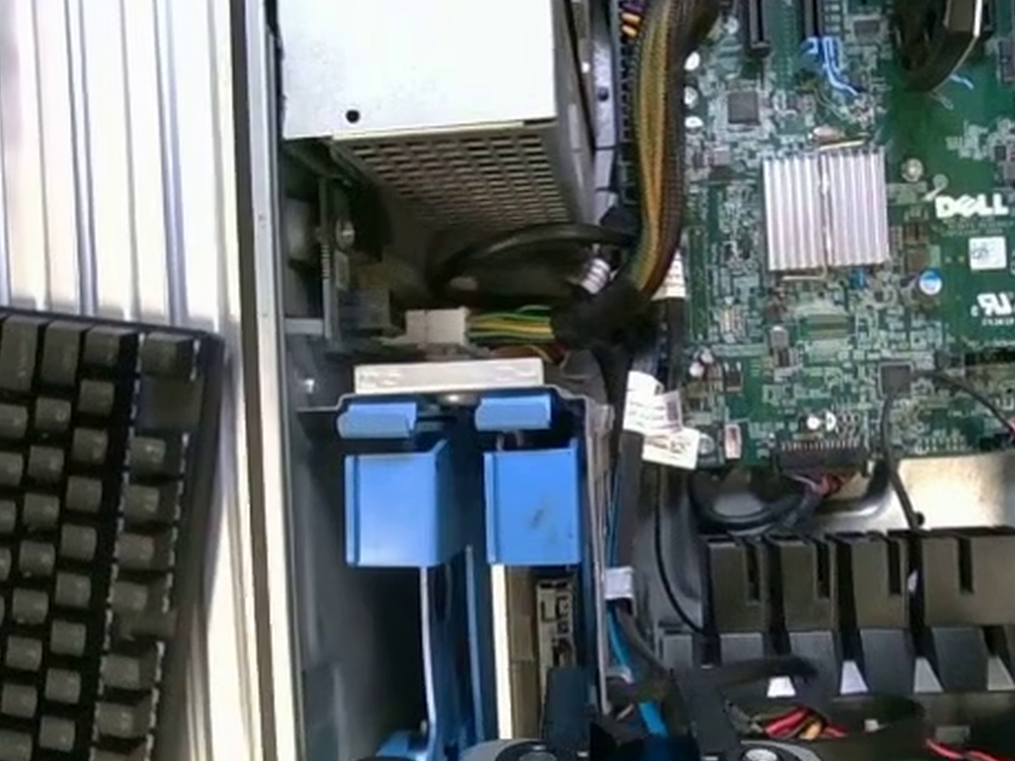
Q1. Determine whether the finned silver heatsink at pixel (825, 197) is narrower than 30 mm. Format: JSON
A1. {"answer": false}

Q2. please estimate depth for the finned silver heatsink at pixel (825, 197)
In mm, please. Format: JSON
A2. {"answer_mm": 322}

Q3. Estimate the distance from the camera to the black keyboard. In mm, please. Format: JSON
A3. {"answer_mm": 344}

